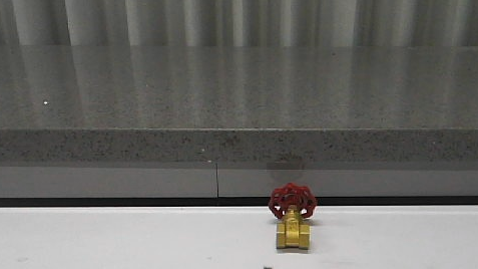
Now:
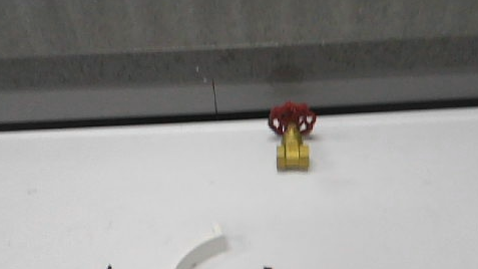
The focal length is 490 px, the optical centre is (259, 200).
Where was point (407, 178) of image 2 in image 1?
[410, 261]
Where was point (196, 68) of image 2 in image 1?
[202, 149]
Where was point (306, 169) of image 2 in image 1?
[306, 249]
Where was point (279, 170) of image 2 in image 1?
[278, 249]
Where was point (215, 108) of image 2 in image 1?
[217, 193]
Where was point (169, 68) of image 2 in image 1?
[175, 150]
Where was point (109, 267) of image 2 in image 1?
out of view
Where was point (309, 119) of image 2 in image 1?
[309, 202]
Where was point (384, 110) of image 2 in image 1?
[383, 202]
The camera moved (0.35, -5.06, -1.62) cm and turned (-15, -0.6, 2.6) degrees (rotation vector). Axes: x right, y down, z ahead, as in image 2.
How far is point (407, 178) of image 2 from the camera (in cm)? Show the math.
Match in image 1: (410, 261)
Lens distortion: small
Without the rotation = (410, 261) rotated by (15, 0.6, -2.6) degrees = (416, 125)
Shift in y = 125 - 178 = -53 px
Pixels from centre = 125 - 200 = -75 px
Depth = (focal length * move down - pixels from centre * move ahead) / shift = (490 * (-5.06) - (-75) * (-1.62)) / (-53) = (-2479.4 - 121.5) / (-53) = -2600.9 / (-53) = 49.1 cm
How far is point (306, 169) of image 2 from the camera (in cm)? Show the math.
Match in image 1: (306, 249)
Lens distortion: small
Without the rotation = (306, 249) rotated by (15, 0.6, -2.6) degrees = (311, 118)
Shift in y = 118 - 169 = -51 px
Pixels from centre = 118 - 200 = -82 px
Depth = (focal length * move down - pixels from centre * move ahead) / shift = (490 * (-5.06) - (-82) * (-1.62)) / (-51) = (-2479.4 - 132.84) / (-51) = -2612.24 / (-51) = 51.2 cm
